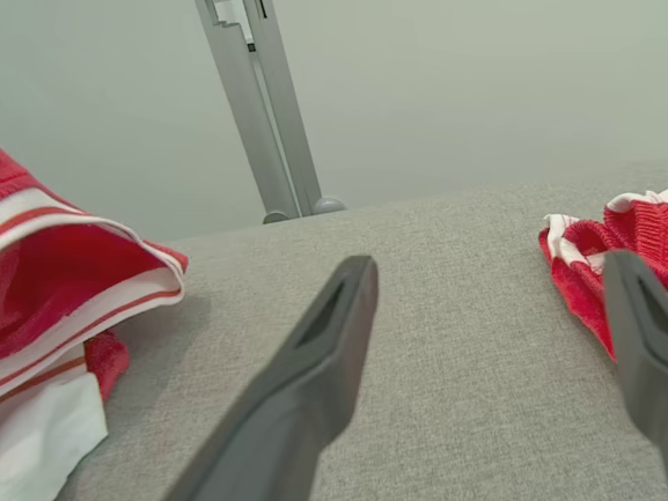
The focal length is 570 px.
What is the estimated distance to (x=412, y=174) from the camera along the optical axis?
74.0 cm

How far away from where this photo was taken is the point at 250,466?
7.1 centimetres

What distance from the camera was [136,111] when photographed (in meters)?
0.711

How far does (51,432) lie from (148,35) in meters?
0.511

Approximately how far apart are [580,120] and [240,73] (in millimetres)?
419

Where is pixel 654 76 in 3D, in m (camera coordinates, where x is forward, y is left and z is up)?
(0.645, -0.398, 0.219)

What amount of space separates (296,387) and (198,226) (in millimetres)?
724

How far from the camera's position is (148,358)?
32.8cm

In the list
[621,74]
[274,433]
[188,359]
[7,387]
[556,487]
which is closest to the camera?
[274,433]

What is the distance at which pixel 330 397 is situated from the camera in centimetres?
8.5

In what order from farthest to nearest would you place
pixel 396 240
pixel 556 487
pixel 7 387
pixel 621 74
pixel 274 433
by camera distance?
pixel 621 74 > pixel 396 240 > pixel 7 387 > pixel 556 487 > pixel 274 433

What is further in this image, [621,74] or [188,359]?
[621,74]

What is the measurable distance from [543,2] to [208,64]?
387 mm

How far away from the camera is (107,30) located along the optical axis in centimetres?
66.7

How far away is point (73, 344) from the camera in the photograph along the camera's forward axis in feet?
0.941

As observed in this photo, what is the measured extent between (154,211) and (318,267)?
1.496 feet

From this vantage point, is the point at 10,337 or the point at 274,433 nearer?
the point at 274,433

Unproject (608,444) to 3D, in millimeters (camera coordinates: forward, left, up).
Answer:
(214, -108, -79)

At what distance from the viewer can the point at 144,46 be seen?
673mm

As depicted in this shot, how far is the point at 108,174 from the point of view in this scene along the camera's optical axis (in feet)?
2.470

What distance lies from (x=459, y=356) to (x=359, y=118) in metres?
0.483

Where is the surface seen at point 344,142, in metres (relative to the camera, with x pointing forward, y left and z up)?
(0.725, -0.014, 0.134)
